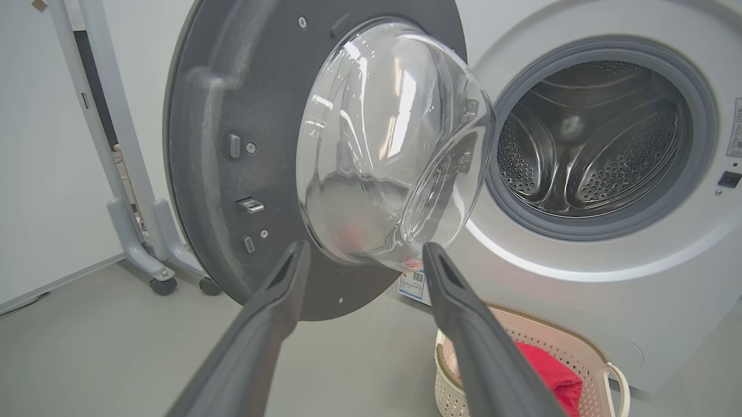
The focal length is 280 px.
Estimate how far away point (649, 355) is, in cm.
50.0
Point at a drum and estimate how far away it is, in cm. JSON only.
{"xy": [591, 145], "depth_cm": 70.5}
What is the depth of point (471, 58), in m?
0.461
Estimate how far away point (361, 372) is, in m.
0.576
